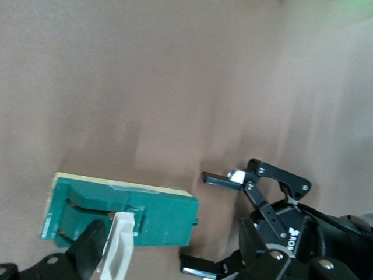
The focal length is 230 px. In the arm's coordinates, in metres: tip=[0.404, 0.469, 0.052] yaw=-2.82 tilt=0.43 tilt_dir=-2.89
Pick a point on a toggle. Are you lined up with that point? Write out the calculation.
Toggle: at (119, 245)
Spot straight below the gripper: (161, 209)
Gap right in the image: about -0.041 m
Gap up in the image: about 0.006 m, ignoring height (the point only appears below the landing spot because of the viewpoint)
Image right, in the arm's axes = (cos(yaw), sin(yaw)) = (cos(-2.82), sin(-2.82)) = (-0.949, -0.316)
Image up, in the arm's axes = (-sin(yaw), cos(yaw)) = (0.316, -0.949)
Move = gap right * image right + gap up * image up = -0.041 * (-0.949, -0.316) + 0.006 * (0.316, -0.949) = (0.041, 0.007) m
Target = tip + move = (0.404, 0.469) + (0.041, 0.007) = (0.445, 0.476) m
Length of the move = sqrt(0.041^2 + 0.007^2) = 0.042 m
Lined up (within 0.02 m)? 0.042 >= 0.02, so no
